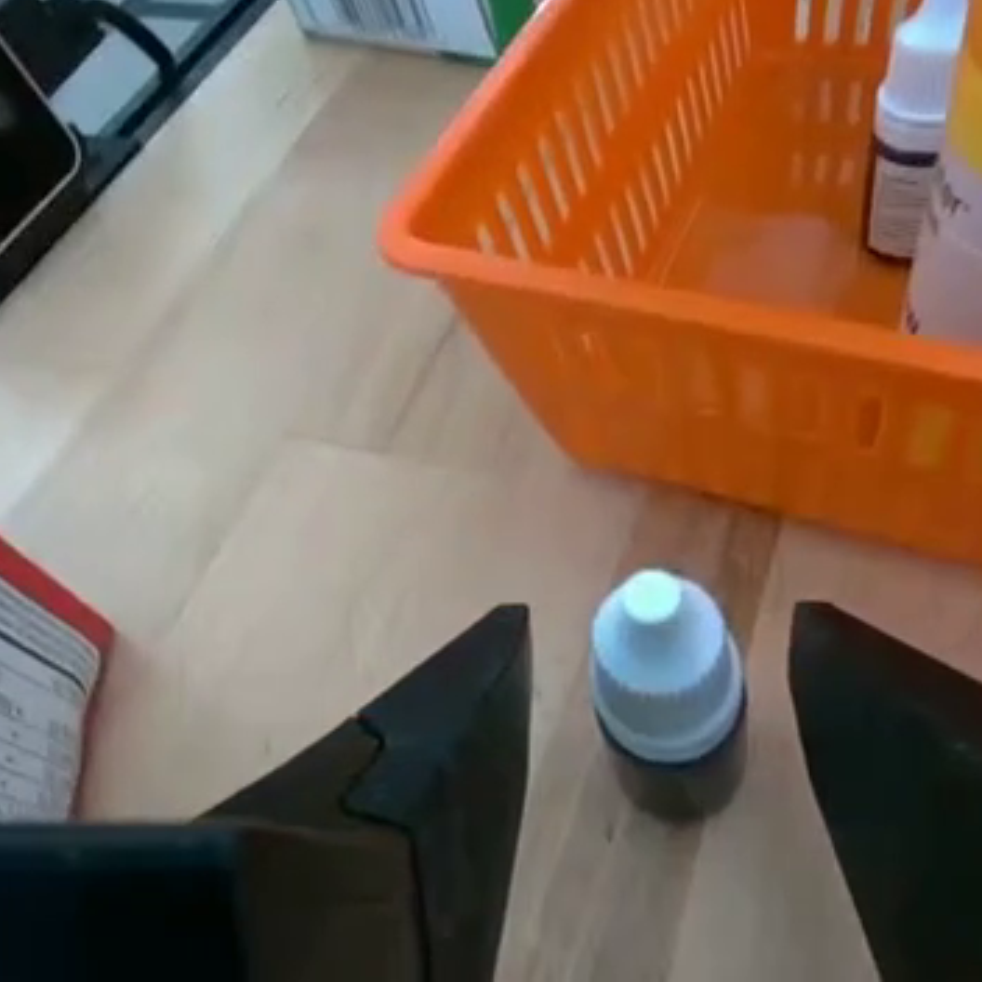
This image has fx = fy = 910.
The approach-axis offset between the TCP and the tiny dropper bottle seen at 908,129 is 7 centimetres.
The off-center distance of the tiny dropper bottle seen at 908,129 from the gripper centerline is 5 centimetres right.
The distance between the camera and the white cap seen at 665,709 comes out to 9 centimetres.
